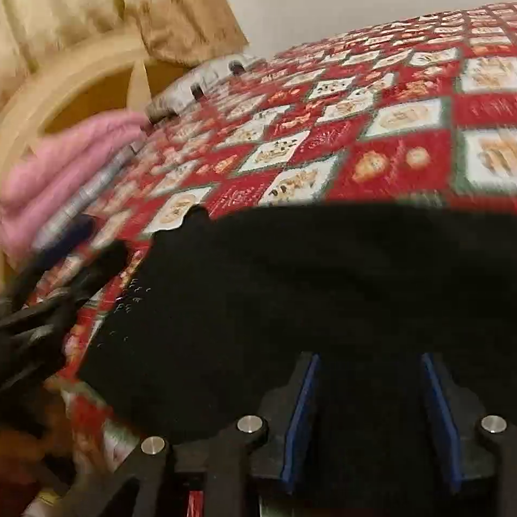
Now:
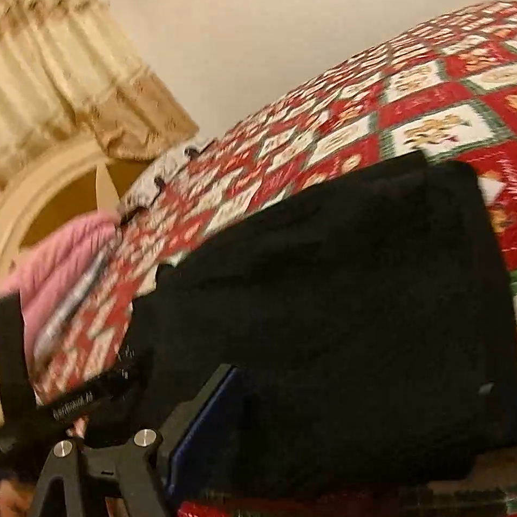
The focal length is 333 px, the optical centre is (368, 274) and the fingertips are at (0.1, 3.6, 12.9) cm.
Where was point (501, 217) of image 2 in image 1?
out of view
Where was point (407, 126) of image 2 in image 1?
[482, 133]
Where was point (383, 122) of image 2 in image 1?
[456, 118]
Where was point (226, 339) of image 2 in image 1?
[268, 322]
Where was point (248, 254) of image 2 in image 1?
[307, 253]
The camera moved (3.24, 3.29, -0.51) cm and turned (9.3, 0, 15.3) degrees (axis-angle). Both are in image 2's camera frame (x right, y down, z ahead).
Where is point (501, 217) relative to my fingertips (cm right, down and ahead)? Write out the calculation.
Match in image 1: out of view, so can't triangulate
Depth by eye ~ 15.1 cm
Right of the camera ~ 6.5 cm
Down from the camera ~ -2.8 cm
Offset = (right, down, depth) - fingertips = (6.5, -2.8, 15.1) - (0.1, 3.6, 12.9) = (6.4, -6.4, 2.2) cm
Is that point where the fingertips would close? no
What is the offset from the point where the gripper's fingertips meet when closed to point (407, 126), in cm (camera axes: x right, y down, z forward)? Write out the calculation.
Match in image 1: (482, 133)
Lens distortion: too large to triangulate
Depth by eye ~ 26.7 cm
Right of the camera ~ 3.4 cm
Down from the camera ~ -13.0 cm
Offset = (right, down, depth) - fingertips = (3.4, -13.0, 26.7) - (0.1, 3.6, 12.9) = (3.3, -16.6, 13.8) cm
Is that point where the fingertips would close? no
